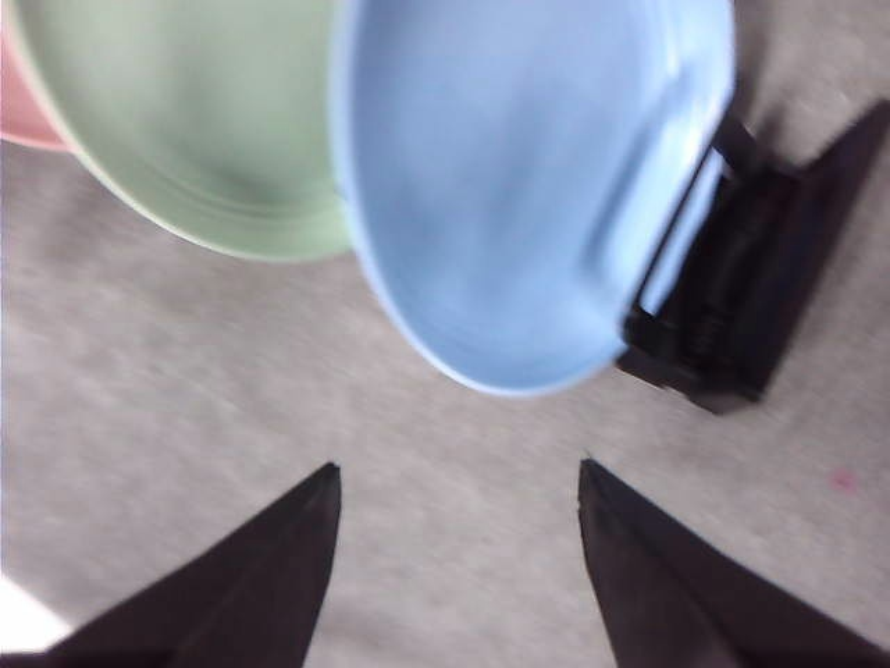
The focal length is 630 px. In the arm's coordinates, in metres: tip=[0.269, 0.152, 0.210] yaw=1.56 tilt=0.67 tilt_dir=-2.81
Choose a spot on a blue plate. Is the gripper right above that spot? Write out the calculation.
Blue plate: at (515, 183)
Going straight down, the gripper lands at: (555, 490)
Gap right in the picture ~ -0.004 m
Gap up in the picture ~ 0.119 m
Picture right, in the arm's axes = (cos(yaw), sin(yaw)) = (cos(1.56), sin(1.56)) = (0.011, 1.000)
Picture up, in the arm's axes = (-sin(yaw), cos(yaw)) = (-1.000, 0.011)
Move = gap right * picture right + gap up * picture up = -0.004 * (0.011, 1.000) + 0.119 * (-1.000, 0.011) = (-0.119, -0.003) m
New position = tip + move = (0.269, 0.152) + (-0.119, -0.003) = (0.150, 0.149) m
Distance to move = sqrt((-0.119)**2 + (-0.003)**2) = 0.119 m
Lined up (within 0.02 m)? 0.119 >= 0.02, so no
